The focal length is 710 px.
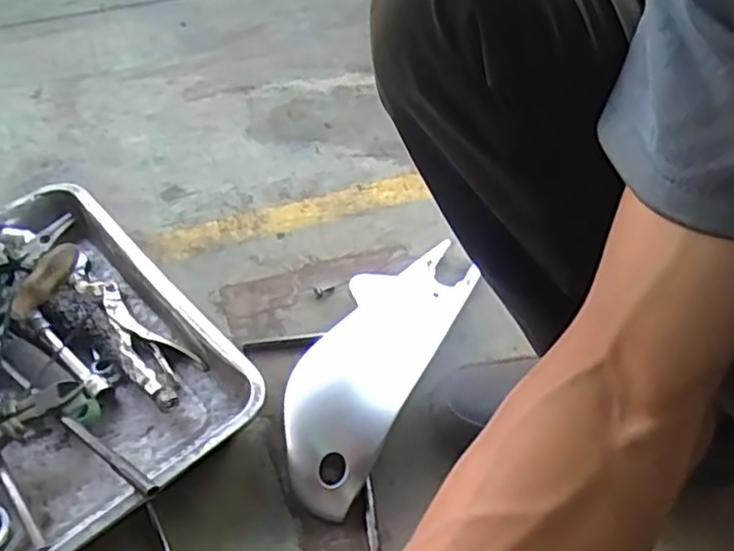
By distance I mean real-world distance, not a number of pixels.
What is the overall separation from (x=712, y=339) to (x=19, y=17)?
46.46 inches

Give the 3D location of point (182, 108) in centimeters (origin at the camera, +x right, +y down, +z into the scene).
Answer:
(-25.4, -23.0, 97.7)

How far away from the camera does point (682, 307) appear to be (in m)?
0.285

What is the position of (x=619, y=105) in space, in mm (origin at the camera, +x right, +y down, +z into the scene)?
(113, -76, 316)

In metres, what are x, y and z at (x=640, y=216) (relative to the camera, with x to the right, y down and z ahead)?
(0.116, -0.025, 0.300)

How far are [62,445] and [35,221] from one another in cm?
28.3

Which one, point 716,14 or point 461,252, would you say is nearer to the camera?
point 716,14

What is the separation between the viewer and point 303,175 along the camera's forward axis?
86.0cm

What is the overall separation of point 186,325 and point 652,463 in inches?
18.45

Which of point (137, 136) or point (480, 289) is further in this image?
point (137, 136)

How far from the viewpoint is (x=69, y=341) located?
0.667 m

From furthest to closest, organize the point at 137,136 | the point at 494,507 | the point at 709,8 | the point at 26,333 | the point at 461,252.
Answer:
the point at 137,136
the point at 461,252
the point at 26,333
the point at 494,507
the point at 709,8

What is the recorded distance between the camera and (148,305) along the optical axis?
71.1 centimetres

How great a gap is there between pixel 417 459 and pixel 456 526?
11.25 inches

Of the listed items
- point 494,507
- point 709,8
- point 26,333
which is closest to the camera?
point 709,8

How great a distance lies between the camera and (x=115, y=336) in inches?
26.03

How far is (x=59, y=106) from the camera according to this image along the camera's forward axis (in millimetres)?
979

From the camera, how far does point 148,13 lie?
3.756 ft

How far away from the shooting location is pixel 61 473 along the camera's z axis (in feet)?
1.990

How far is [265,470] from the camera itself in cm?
60.4

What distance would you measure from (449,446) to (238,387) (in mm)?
192

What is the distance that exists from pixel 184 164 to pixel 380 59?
0.582 m
